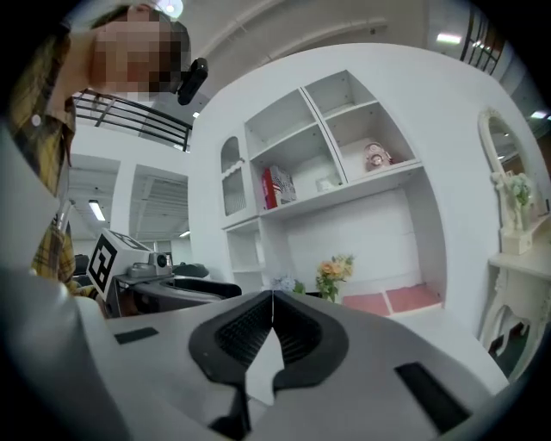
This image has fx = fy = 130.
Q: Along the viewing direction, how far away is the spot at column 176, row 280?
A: 14.5 cm
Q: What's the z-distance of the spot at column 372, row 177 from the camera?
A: 36.0 cm
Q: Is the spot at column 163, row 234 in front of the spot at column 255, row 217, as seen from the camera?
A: No
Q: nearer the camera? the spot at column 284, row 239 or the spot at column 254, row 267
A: The spot at column 254, row 267
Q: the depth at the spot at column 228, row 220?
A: 69.7 cm
